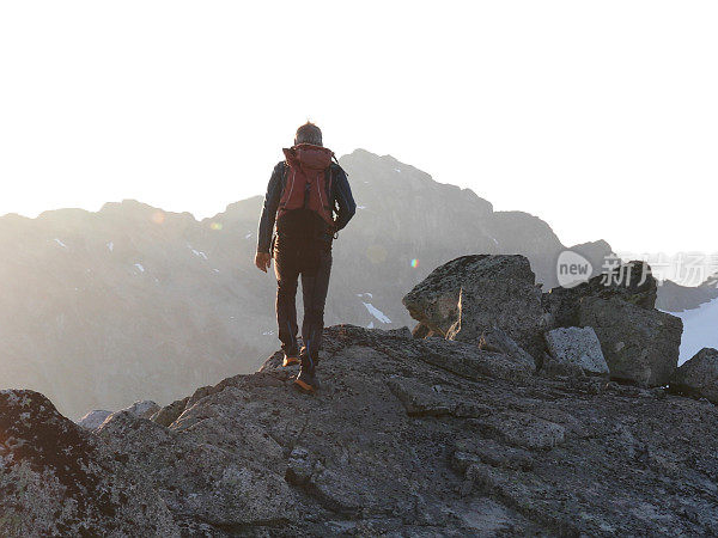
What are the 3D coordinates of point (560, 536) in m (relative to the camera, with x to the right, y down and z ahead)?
(2.41, 3.21, 7.57)

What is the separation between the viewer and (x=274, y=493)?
265 inches

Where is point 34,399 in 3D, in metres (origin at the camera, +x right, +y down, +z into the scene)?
(-2.85, 1.15, 5.43)

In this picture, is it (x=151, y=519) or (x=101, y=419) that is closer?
(x=151, y=519)

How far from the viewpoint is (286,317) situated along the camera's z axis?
35.5 feet

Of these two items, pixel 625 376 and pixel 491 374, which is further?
pixel 625 376

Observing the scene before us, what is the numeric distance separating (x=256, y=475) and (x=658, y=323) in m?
13.1

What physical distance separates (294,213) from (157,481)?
15.2 feet

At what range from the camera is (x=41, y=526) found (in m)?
4.74

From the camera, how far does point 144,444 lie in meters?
6.86

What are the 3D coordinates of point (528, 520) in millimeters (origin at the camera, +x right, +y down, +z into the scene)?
(2074, 3090, 7738)

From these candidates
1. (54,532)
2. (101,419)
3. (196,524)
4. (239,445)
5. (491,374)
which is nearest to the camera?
(54,532)

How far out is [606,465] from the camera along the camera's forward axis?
9.65 meters

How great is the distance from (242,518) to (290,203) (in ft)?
16.1

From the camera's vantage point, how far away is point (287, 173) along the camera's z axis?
31.9 ft

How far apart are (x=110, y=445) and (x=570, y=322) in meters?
13.6

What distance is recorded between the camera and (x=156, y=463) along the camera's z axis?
265 inches

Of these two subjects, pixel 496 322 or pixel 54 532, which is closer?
pixel 54 532

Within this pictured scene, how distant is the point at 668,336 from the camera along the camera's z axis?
16.4 m

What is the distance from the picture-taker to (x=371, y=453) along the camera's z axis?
8.58m

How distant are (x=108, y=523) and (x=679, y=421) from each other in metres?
10.3

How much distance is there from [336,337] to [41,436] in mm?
7748

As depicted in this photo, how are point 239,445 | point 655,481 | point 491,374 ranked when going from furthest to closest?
point 491,374, point 655,481, point 239,445
